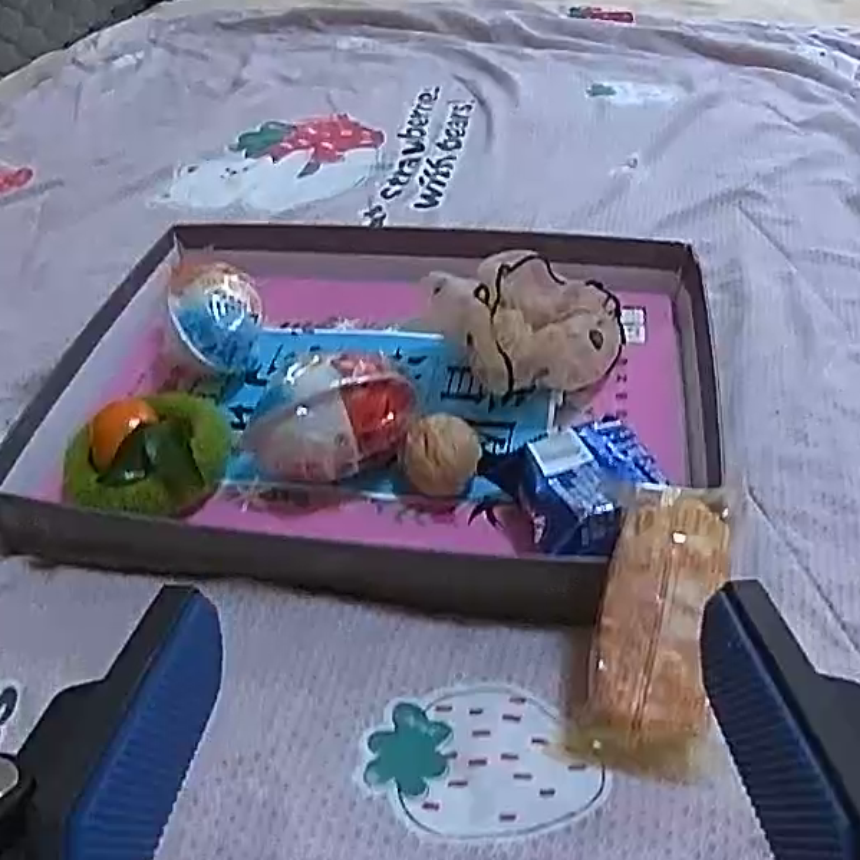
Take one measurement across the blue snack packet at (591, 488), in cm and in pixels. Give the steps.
Real span ≈ 5.3 cm
Edge pixels: (529, 513), (655, 463)
Span in the image = √((655 - 529)² + (513 - 463)²) = 136 px
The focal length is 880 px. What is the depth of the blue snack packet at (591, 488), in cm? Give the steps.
Depth = focal length × real span / span in the image = 880 × 5.3 / 136 = 34.3 cm
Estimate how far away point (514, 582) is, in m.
0.302
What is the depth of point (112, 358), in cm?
43.6
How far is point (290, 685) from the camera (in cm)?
28.4
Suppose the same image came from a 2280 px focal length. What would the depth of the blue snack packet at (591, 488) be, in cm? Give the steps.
Depth = focal length × real span / span in the image = 2280 × 5.3 / 136 = 88.9 cm
